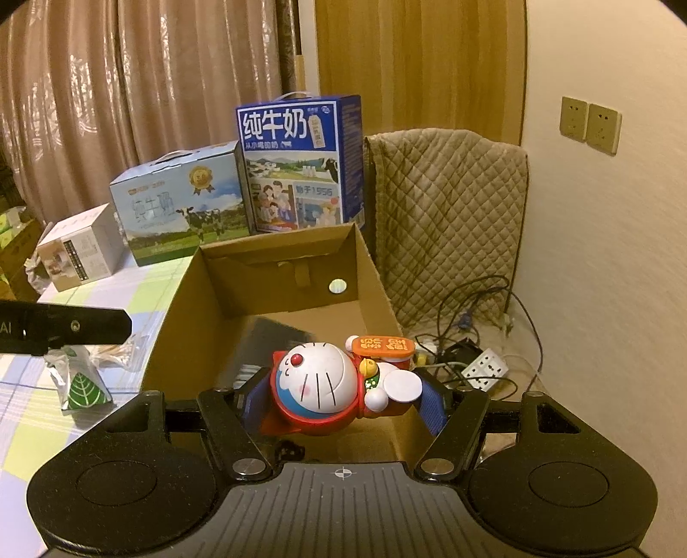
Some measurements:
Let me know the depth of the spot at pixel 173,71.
Around 100.6 cm.
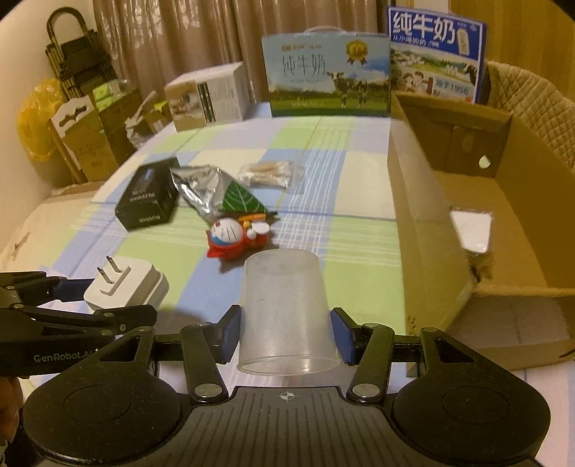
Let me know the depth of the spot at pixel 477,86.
Around 36.5 cm.
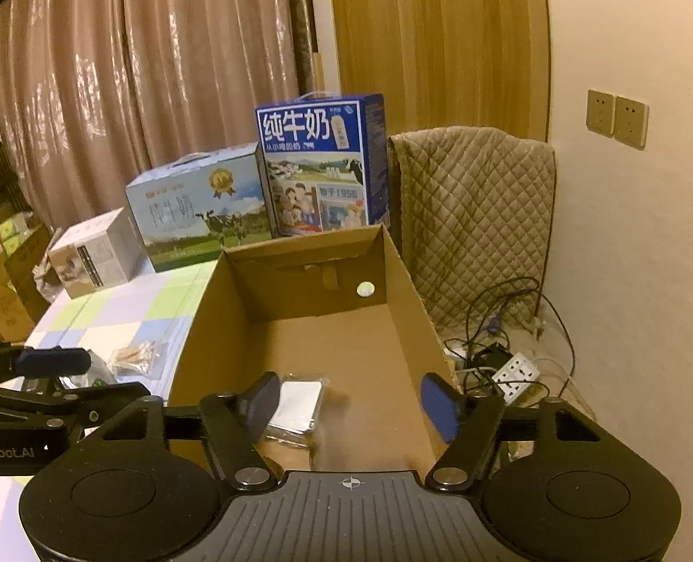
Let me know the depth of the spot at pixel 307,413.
Around 30.4 cm.
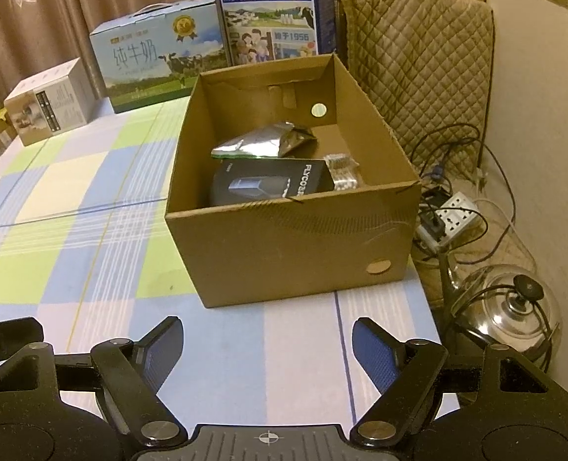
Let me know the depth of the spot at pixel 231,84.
Around 52.6 cm.
